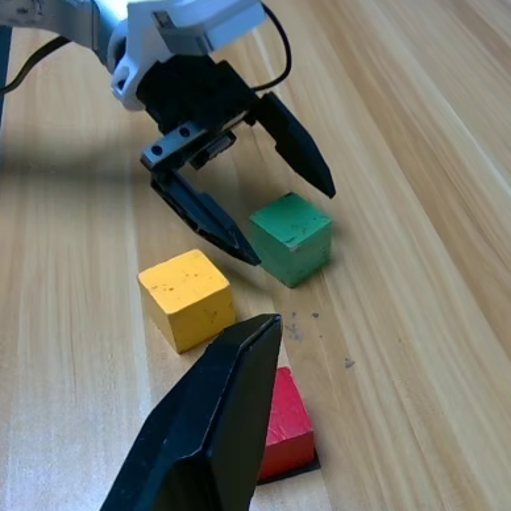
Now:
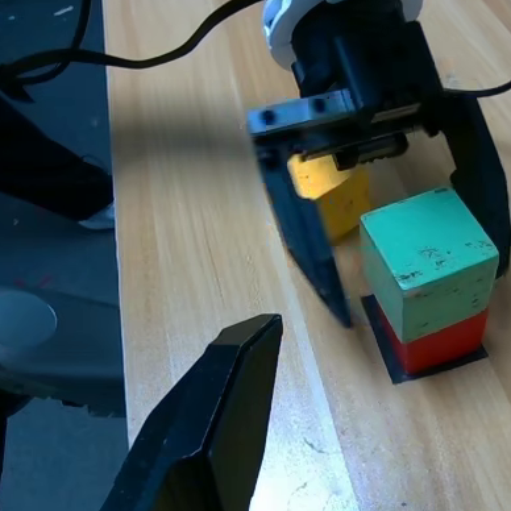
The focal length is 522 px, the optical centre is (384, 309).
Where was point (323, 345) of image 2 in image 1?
hidden
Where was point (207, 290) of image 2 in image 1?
[62, 386]
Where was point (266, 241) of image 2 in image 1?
[130, 340]
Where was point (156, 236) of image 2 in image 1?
[18, 326]
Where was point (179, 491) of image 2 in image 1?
on the gripper
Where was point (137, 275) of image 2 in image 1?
out of view
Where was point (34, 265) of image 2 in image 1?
out of view
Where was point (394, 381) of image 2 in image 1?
hidden
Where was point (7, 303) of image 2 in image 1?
out of view
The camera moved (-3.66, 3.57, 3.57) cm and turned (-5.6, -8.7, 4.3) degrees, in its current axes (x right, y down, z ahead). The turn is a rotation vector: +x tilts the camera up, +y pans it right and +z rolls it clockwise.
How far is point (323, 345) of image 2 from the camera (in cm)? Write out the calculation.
Same point in image 1: hidden, so can't triangulate
Depth by eye: about 26.2 cm
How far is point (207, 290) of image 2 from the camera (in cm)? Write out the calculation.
Same point in image 1: (62, 386)
Lens distortion: small
Corrected for the turn = (62, 386) rotated by (5.6, 8.7, -4.3) degrees = (170, 350)
Parallax in y = 350 - 290 = 60 px
Pixels from centre = 350 - 309 = 41 px
Depth = (focal length * move down - pixels from centre * move ahead) / parallax = (522 * 3.57 - 41 * 3.57) / 60 = (1863.54 - 146.37) / 60 = 1717.17 / 60 = 28.6 cm
